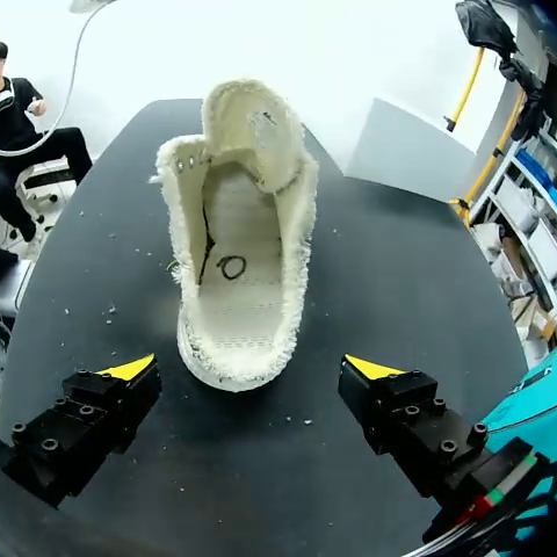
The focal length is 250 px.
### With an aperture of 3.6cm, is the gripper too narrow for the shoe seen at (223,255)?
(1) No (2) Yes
2

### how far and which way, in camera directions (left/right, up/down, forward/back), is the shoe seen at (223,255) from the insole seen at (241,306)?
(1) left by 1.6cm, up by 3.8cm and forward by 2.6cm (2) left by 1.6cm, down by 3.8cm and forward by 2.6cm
1

